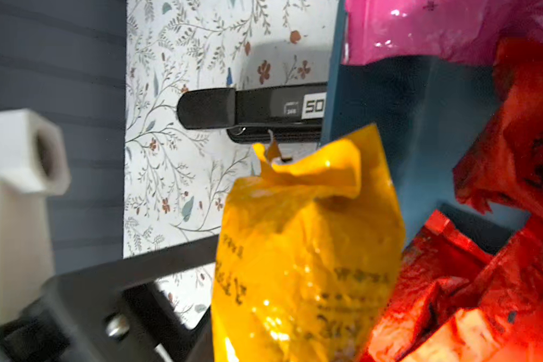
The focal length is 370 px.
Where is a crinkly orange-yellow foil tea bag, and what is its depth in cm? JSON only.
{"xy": [303, 291], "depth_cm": 7.1}
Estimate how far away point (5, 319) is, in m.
0.139
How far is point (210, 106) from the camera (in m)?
0.259
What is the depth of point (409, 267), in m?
0.191
